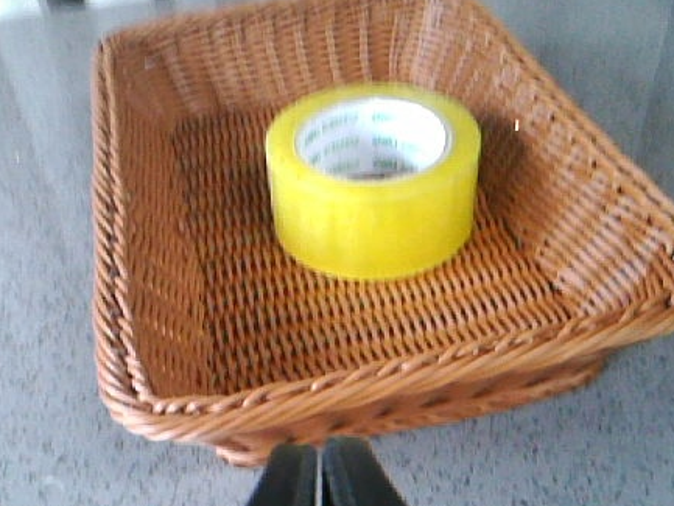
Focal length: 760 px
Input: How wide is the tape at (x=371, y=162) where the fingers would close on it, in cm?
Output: Roughly 10.2 cm.
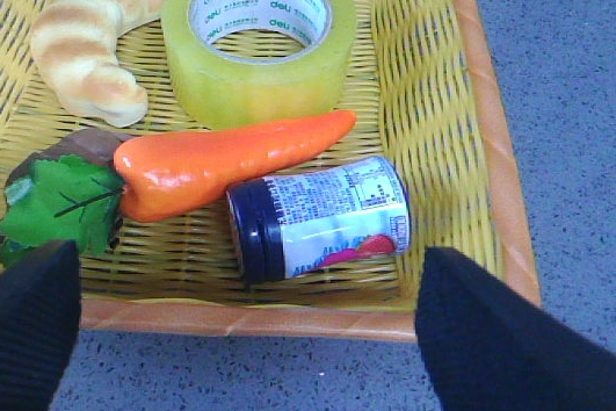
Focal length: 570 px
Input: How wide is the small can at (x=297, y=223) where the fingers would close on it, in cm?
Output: Roughly 4.3 cm.
